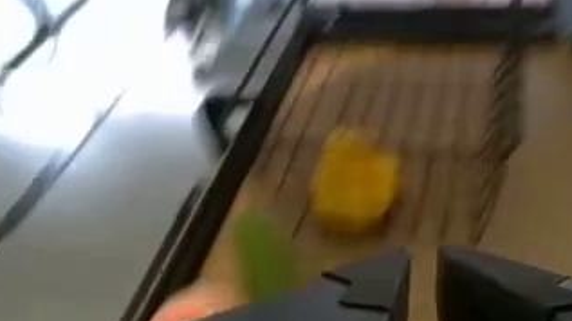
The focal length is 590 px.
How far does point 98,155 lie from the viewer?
2.152 metres

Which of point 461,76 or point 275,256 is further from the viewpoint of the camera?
point 461,76

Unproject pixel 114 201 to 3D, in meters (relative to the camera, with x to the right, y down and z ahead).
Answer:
(-0.531, 0.130, 1.931)

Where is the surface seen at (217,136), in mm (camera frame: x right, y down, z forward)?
(-71, -26, 649)

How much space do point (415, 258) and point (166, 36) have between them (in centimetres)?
243.0

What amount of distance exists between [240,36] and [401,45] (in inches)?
77.19

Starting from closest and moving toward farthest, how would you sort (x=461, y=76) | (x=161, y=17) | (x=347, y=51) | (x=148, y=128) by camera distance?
(x=461, y=76) < (x=347, y=51) < (x=148, y=128) < (x=161, y=17)

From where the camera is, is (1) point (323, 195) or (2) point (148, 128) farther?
(2) point (148, 128)

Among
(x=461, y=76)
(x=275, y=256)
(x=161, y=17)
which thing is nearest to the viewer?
(x=275, y=256)

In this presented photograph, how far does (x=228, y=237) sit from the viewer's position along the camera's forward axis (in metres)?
0.542

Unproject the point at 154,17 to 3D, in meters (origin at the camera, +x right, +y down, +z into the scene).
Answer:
(-0.624, -0.693, 2.956)

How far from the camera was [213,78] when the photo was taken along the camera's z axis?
239.1 centimetres

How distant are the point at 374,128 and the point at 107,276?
49.85 inches

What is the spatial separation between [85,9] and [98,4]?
0.069 meters

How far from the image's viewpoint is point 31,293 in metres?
1.700

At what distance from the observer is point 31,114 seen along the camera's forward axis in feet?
8.120

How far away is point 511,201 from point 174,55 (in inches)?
89.64

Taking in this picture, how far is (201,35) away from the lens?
2581 millimetres

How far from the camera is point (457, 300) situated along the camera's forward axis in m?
0.092

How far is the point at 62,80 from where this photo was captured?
8.681 ft

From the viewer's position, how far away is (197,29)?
2.575 metres

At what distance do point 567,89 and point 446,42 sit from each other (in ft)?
0.529

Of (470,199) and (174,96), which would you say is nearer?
(470,199)
